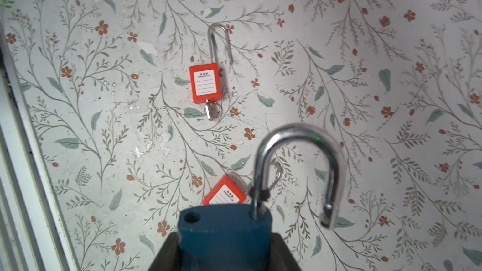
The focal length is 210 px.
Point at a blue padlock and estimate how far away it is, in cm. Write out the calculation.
Location: (226, 241)
Endpoints: (181, 254), (269, 248)
Size in the image = √((269 − 181)² + (254 − 248)²) = 88 px
Actual size ≈ 3.4 cm
Depth = focal length × actual size ÷ size in the image = 210 × 3.4 ÷ 88 = 8.1 cm
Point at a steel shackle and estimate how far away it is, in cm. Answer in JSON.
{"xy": [293, 132], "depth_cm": 7.3}
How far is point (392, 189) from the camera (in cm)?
29.6
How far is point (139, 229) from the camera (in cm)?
28.6
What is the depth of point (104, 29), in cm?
30.4
